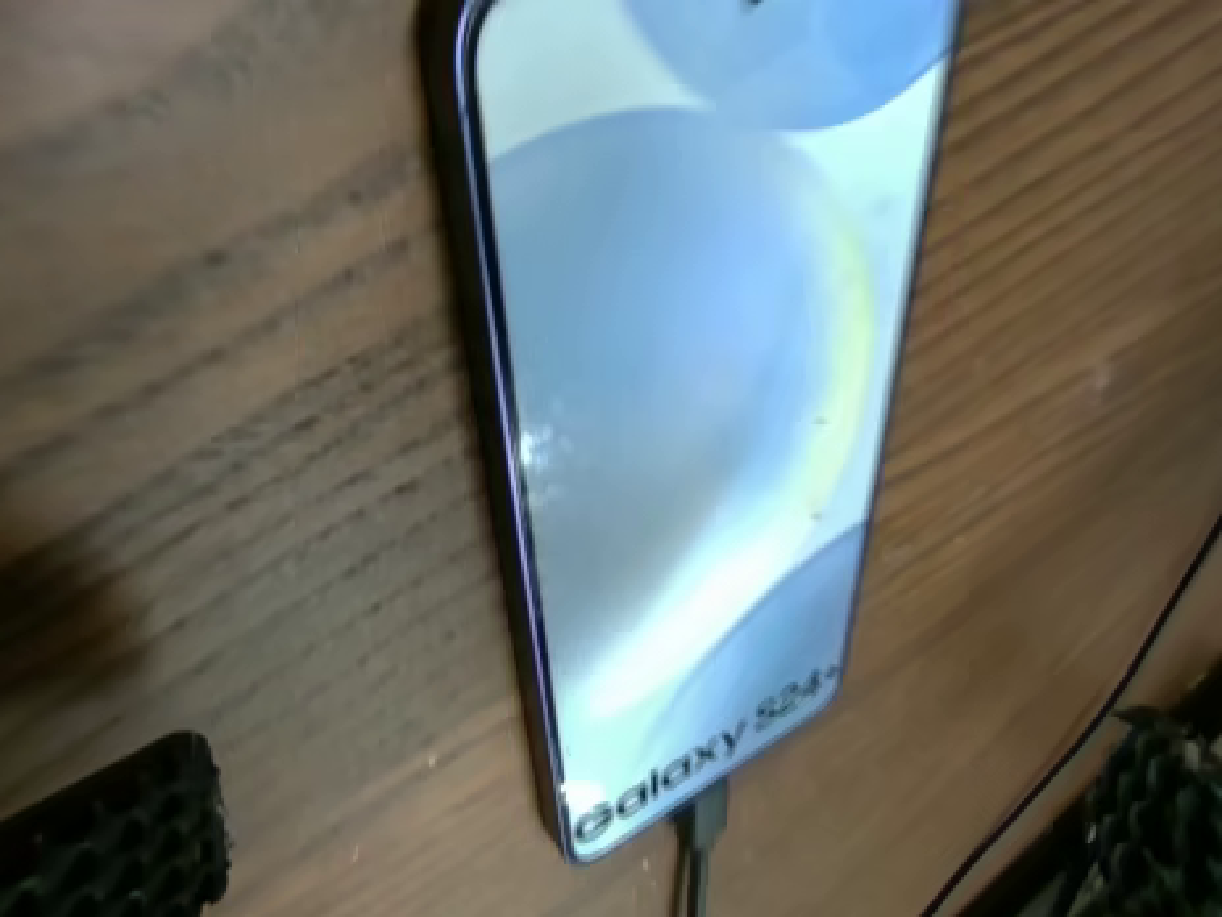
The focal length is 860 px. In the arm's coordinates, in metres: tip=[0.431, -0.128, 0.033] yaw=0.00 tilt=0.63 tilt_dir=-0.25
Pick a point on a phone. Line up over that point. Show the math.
Phone: at (688, 140)
Where the gripper would land: (456, 569)
Gap right in the picture ≈ 0.032 m
Gap up in the picture ≈ 0.057 m
Picture right, in the arm's axes = (cos(yaw), sin(yaw)) = (cos(0.00), sin(0.00)) = (1.000, 0.000)
Picture up, in the arm's axes = (-sin(yaw), cos(yaw)) = (0.000, 1.000)
Move = gap right * picture right + gap up * picture up = 0.032 * (1.000, 0.000) + 0.057 * (0.000, 1.000) = (0.032, 0.057) m
Target = tip + move = (0.431, -0.128) + (0.032, 0.057) = (0.463, -0.071) m
Length of the move = sqrt(0.032^2 + 0.057^2) = 0.065 m
Lined up before the move (within 0.02 m)? 0.065 >= 0.02, so no
